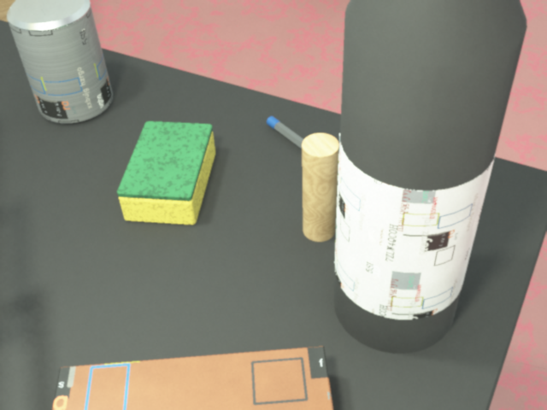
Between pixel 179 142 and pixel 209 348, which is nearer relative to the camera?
pixel 209 348

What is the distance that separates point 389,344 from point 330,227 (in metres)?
0.11

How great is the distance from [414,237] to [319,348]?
10.2 cm

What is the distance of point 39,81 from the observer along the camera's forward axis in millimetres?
631

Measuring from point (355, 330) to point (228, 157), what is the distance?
222 millimetres

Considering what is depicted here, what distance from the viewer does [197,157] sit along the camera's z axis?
572 millimetres

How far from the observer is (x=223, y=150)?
629mm

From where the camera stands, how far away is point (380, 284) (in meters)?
0.42

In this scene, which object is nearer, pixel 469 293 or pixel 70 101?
pixel 469 293

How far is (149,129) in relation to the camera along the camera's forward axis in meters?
0.60

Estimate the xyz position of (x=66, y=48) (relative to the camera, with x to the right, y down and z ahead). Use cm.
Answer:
(-18.5, -14.0, 60.7)

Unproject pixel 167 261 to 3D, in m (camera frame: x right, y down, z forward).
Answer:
(-0.084, 0.045, 0.536)

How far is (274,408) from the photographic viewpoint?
40.6 cm

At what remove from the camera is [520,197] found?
0.57 m

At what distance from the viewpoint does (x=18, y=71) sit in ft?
2.42

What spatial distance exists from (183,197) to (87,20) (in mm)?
201
